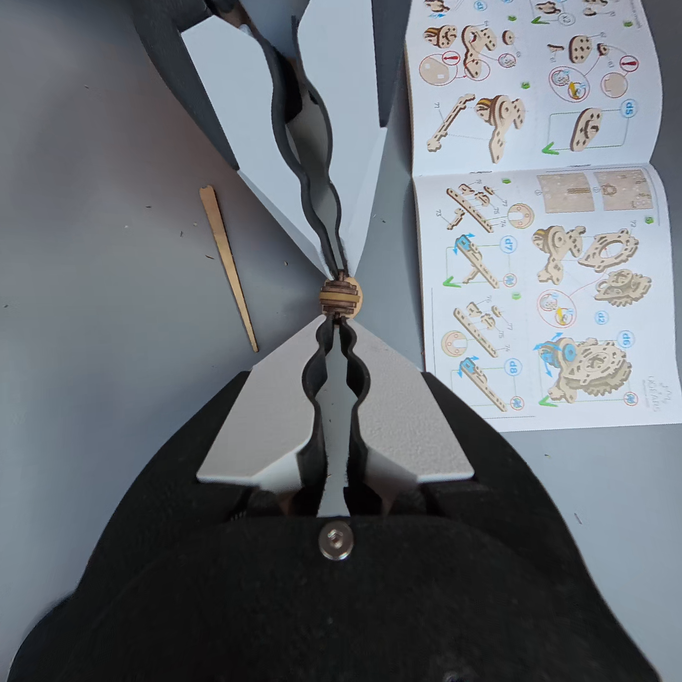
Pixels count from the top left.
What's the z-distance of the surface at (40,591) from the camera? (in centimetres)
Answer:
15.9 cm
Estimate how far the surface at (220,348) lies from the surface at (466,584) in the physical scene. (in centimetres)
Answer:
15.8 cm
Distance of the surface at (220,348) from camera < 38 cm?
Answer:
yes
